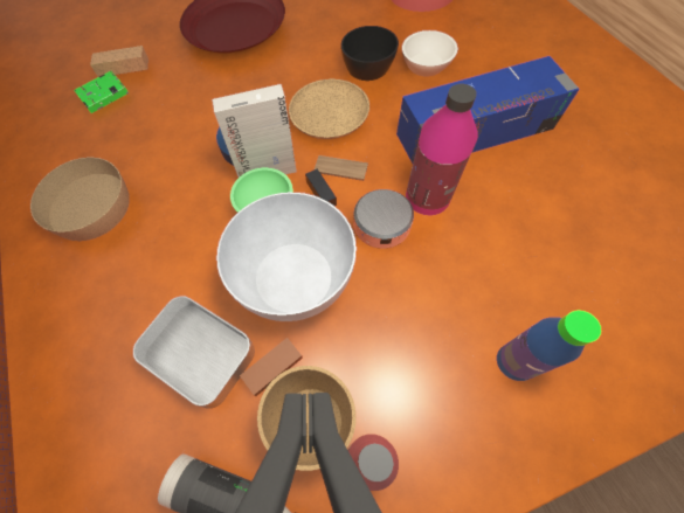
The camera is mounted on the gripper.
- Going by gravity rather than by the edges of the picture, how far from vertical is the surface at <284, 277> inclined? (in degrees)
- ~90 degrees
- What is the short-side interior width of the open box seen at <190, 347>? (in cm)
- ~9.8 cm
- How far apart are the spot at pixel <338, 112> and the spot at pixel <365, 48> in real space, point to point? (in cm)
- ~16.7 cm
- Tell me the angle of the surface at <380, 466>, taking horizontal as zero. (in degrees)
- ~0 degrees
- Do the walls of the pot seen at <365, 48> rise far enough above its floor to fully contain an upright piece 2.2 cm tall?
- yes
